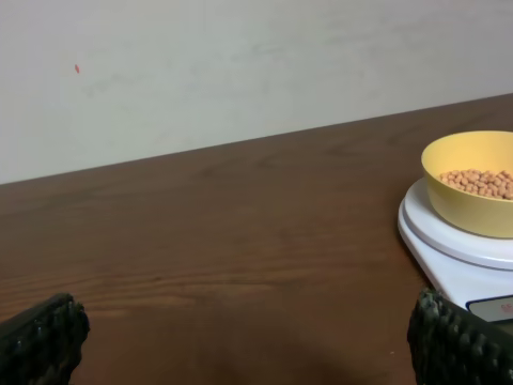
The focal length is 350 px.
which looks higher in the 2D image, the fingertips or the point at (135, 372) the fingertips
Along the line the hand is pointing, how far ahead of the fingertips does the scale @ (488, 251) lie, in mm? 150
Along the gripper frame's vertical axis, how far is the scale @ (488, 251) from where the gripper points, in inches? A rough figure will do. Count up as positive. -3
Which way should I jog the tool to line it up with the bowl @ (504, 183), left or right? right
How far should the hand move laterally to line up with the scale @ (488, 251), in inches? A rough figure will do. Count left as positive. -7
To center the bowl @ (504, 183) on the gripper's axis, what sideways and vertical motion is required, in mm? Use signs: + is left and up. (-238, -61)
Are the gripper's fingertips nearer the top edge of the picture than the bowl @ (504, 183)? no
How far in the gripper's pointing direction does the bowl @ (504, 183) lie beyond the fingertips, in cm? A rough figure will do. 22
